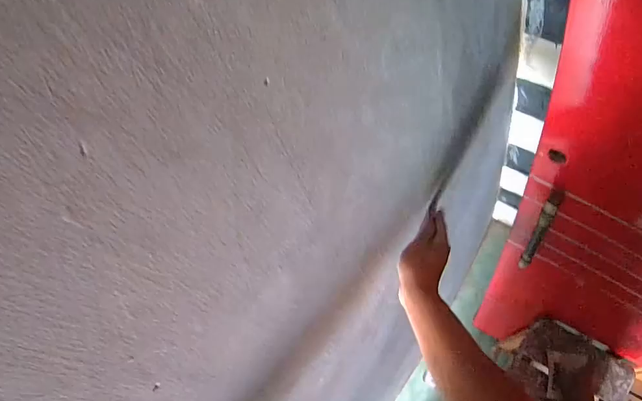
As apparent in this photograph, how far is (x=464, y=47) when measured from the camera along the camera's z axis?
46.7 cm

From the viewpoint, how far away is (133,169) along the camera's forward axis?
0.164 metres

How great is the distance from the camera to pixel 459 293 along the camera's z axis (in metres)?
1.457

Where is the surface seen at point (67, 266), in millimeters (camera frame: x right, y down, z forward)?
(-112, 28, 149)

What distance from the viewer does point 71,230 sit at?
14.6 cm

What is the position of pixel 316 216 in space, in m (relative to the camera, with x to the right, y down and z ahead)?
(-0.003, 0.013, 0.325)

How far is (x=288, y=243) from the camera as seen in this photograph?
1.002 ft

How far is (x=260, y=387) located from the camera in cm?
37.1

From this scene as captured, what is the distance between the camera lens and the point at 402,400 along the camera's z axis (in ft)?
4.210

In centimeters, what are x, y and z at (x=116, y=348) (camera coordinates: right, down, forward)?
(-11.4, 8.2, 19.2)

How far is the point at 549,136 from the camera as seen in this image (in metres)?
0.347

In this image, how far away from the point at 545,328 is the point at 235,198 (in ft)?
2.418

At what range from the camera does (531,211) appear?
496 mm
